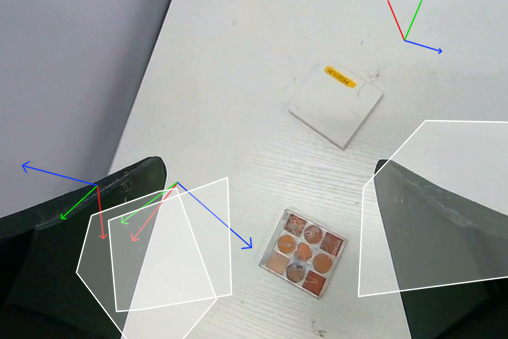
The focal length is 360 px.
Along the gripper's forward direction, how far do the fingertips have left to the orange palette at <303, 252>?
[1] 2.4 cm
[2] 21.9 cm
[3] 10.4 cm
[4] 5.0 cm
[4]
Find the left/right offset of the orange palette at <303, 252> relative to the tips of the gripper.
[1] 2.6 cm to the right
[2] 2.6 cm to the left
[1]
